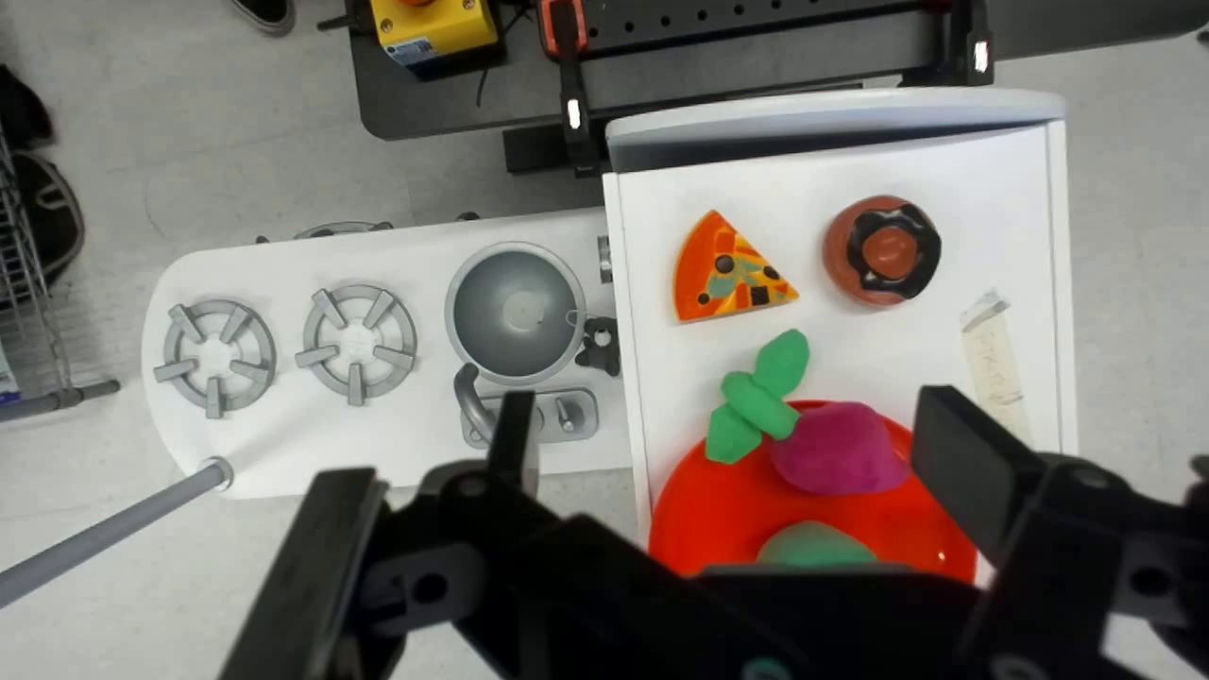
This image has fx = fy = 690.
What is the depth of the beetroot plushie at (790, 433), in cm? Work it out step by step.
Actual size ≈ 8.9 cm
Endpoints: (732, 372), (847, 494)
Size in pixels = √((847 - 732)² + (494 - 372)²) = 168 px
Distance from the camera = focal length · actual size / size in pixels = 690 · 8.9 / 168 = 36.6 cm
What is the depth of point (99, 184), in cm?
129.2
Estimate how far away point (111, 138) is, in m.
1.280
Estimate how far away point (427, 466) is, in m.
0.827
